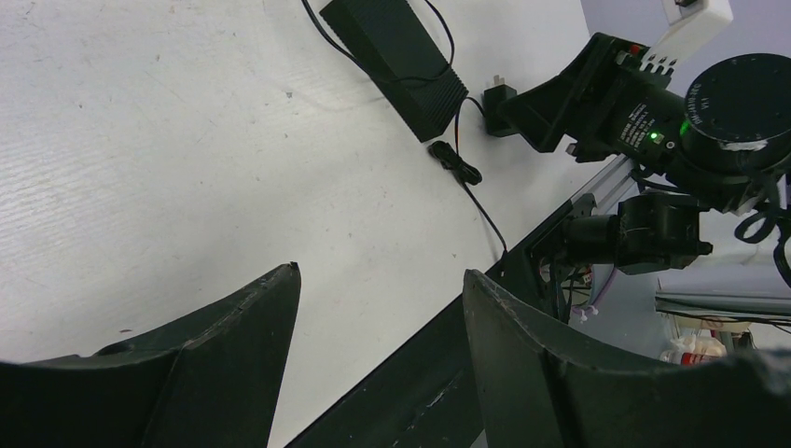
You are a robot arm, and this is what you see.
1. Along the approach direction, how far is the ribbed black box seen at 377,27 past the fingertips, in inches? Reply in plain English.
Approx. 9.6 inches.
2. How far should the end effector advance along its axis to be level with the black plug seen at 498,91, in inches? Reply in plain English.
12.1 inches.
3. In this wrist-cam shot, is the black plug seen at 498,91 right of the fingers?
yes
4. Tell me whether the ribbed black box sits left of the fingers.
yes
